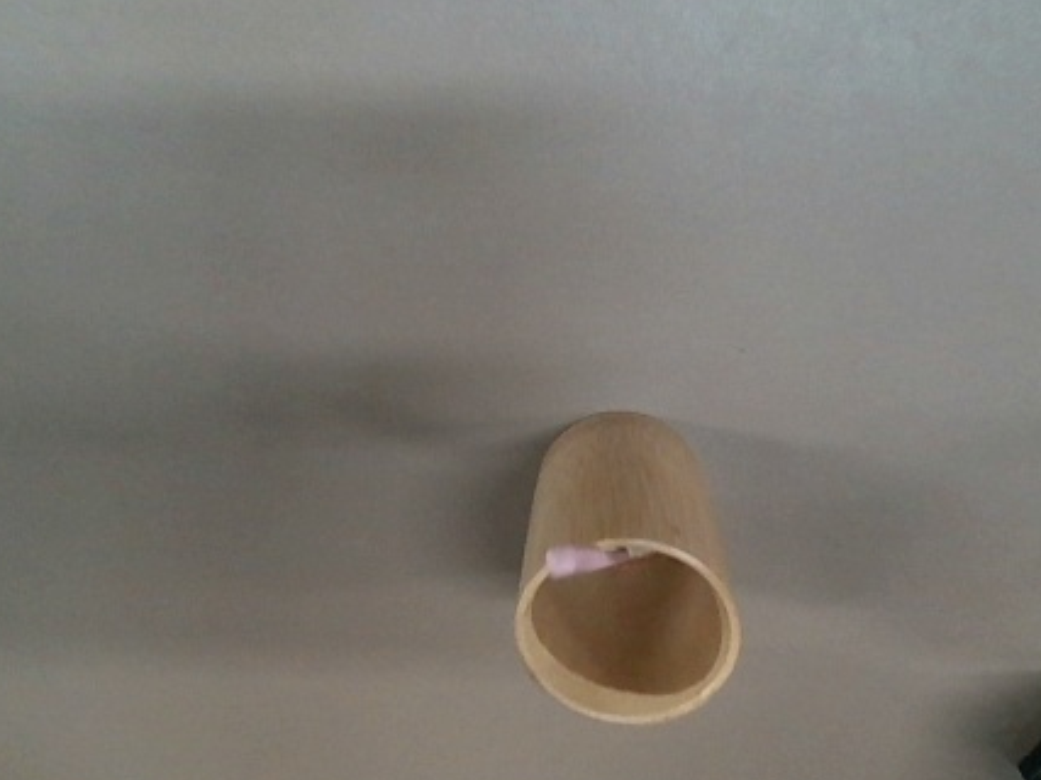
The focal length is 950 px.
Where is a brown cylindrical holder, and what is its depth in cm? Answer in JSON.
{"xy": [632, 642], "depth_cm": 39.5}
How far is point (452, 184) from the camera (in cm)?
39.4
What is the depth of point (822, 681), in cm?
49.3
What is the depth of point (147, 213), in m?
0.404
